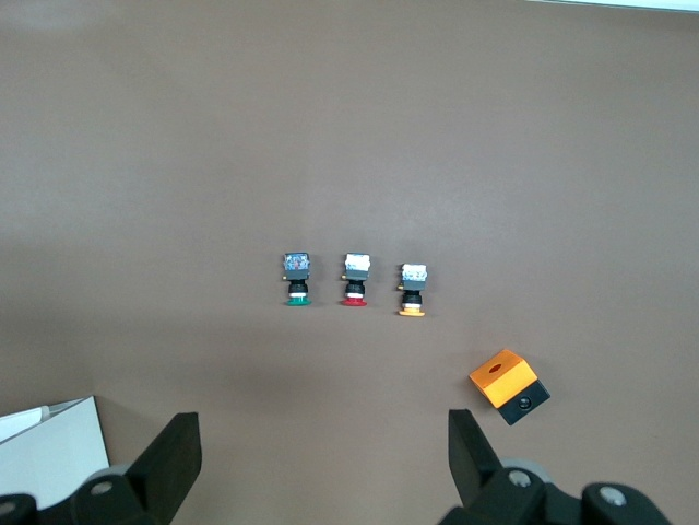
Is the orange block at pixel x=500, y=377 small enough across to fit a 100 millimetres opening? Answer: Yes.
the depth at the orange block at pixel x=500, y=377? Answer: 23.0 inches.
